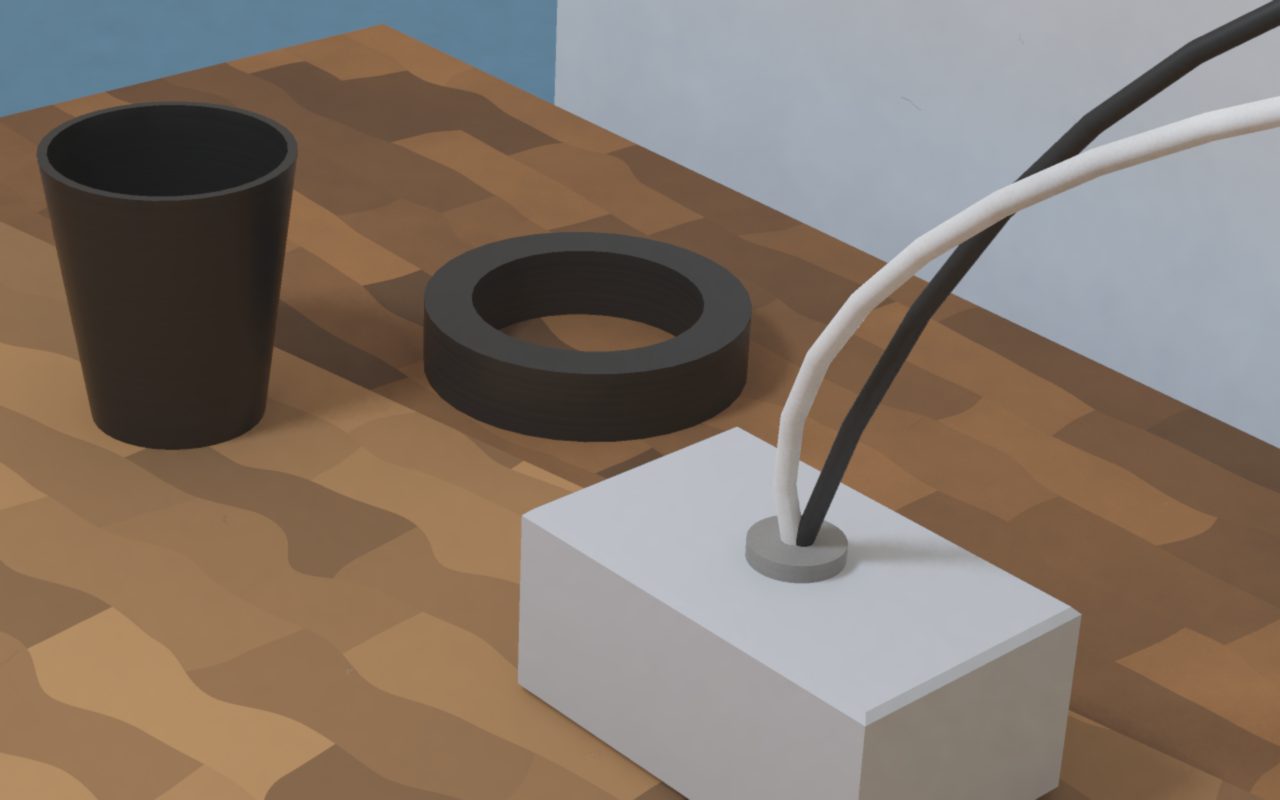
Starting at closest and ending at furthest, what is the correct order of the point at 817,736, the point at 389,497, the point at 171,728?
the point at 817,736, the point at 171,728, the point at 389,497

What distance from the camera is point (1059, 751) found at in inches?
27.33

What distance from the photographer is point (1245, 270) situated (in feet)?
3.299

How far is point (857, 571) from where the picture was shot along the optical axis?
2.252 ft

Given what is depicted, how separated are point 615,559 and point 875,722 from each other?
0.290 ft

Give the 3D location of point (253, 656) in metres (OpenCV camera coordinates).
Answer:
(-0.104, 0.069, 0.742)

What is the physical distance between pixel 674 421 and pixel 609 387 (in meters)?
0.027

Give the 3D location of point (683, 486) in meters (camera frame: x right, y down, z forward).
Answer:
(0.011, 0.023, 0.721)

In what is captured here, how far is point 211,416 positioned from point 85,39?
82.48 inches

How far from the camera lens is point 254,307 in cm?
82.8

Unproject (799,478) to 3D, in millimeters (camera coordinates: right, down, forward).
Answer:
(42, 21, 727)

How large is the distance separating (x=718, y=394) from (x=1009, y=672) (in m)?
0.233

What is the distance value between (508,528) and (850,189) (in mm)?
389

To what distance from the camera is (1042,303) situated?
42.83 inches

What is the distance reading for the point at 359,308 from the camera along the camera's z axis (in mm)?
938

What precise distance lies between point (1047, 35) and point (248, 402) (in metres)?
0.368

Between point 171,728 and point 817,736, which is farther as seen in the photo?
point 171,728

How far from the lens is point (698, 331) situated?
879 mm

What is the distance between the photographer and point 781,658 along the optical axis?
0.650 meters

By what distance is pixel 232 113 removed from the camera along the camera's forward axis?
0.854 meters

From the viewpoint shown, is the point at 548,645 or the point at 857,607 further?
the point at 548,645

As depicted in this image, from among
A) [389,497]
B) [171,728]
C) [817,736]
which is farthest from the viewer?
[389,497]

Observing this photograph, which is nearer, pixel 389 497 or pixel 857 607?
pixel 857 607
